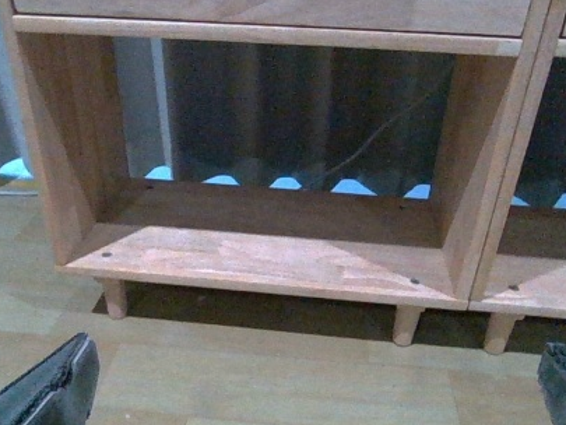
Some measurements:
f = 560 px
Prompt: Give me the range from the camera to the spot at pixel 498,141. Give it in millimeters. Roughly is fine. Return JSON.
Response: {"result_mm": 656}

Prompt: Give me the range from the camera to the spot at pixel 35,13. Give it in millimeters. Roughly is fine. Return JSON.
Response: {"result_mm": 622}

Prompt: Give me the range from the camera to the spot at pixel 91,326. Give it in millimeters. Roughly is fine. Return JSON.
Response: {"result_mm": 850}

Prompt: Give me the range from the camera to the spot at pixel 460,424. Give it in millimeters. Roughly is fine. Return JSON.
Response: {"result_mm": 726}

Prompt: Give me the range from the camera to the spot at pixel 108,383. Give it in millimeters. Roughly is fine. Return JSON.
Response: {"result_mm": 759}

Prompt: Give me the range from the camera to the spot at pixel 376,408. Give it in millimeters. Roughly is fine. Return JSON.
Response: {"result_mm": 742}

Prompt: Give an estimate of the distance between the spot at pixel 460,424 and the spot at pixel 498,141. Give it in millimeters. Roughly is fine. Return JSON.
Response: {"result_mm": 368}

Prompt: Say the depth of the spot at pixel 102,189. Give it in millimeters. Roughly is fine. Return JSON.
Response: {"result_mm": 917}

